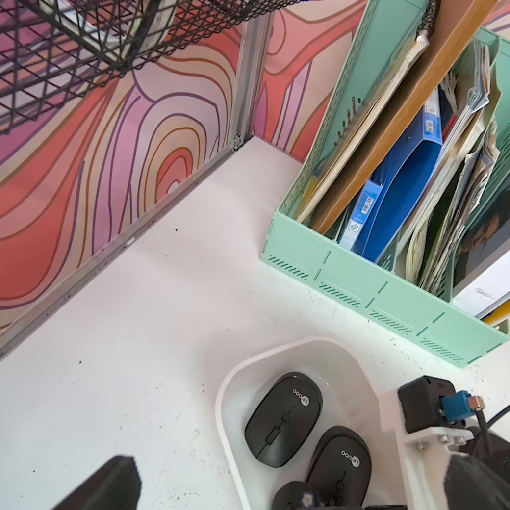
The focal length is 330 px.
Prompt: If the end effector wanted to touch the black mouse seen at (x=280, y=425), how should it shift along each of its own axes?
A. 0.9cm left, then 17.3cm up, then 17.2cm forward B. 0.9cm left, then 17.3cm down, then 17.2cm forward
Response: B. 0.9cm left, then 17.3cm down, then 17.2cm forward

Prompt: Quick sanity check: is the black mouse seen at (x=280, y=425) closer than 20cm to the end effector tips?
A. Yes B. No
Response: B. No

